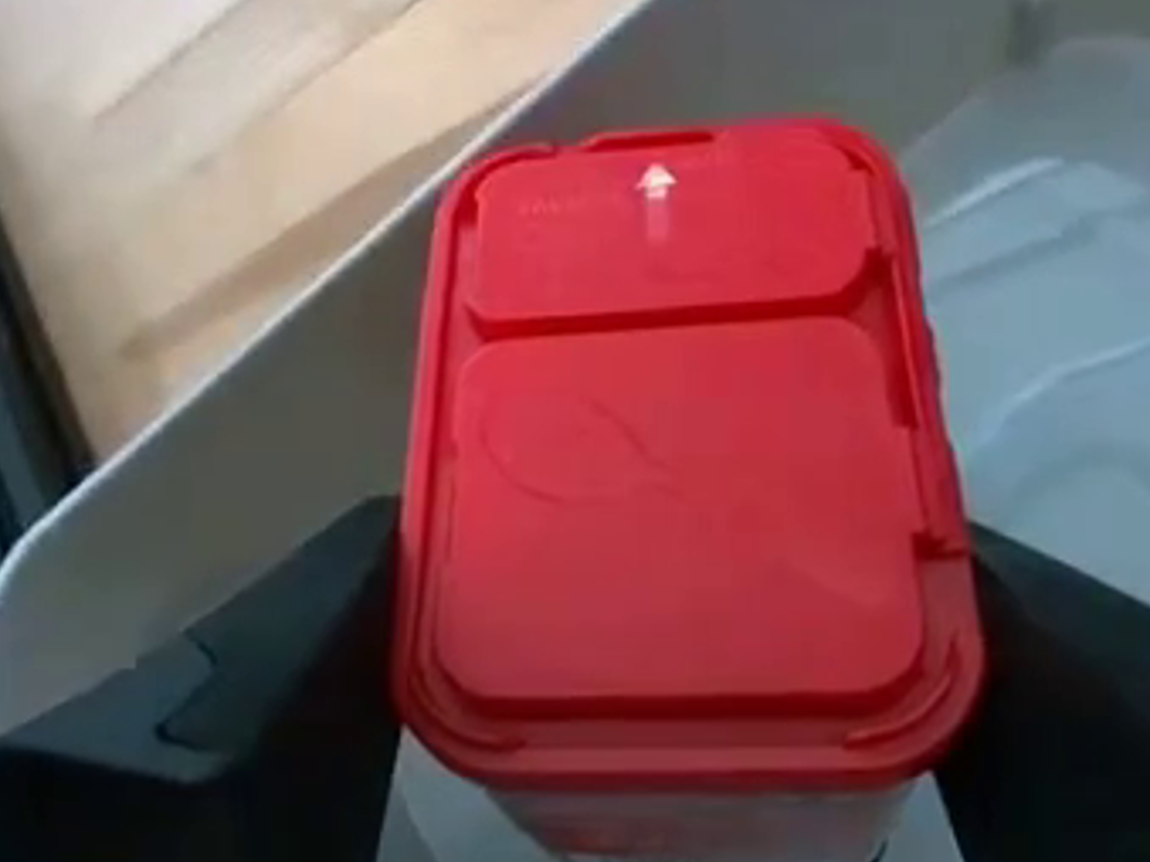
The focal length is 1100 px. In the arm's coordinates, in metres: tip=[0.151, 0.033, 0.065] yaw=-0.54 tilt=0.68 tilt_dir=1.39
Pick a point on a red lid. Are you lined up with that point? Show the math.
Red lid: at (686, 612)
Where the gripper would land, going straight down: (627, 559)
Error right in the image ≈ 0.009 m
Error up in the image ≈ -0.007 m
Image right, in the arm's axes = (cos(yaw), sin(yaw)) = (cos(-0.54), sin(-0.54)) = (0.858, -0.514)
Image up, in the arm's axes = (-sin(yaw), cos(yaw)) = (0.514, 0.858)
Move = error right × image right + error up × image up = 0.009 × (0.858, -0.514) + (-0.007) × (0.514, 0.858) = (0.004, -0.011) m
New position = tip + move = (0.151, 0.033) + (0.004, -0.011) = (0.155, 0.022) m
Length of the move = √(0.004² + (-0.011)²) = 0.012 m
Lined up (within 0.02 m)? 0.012 < 0.02, so yes
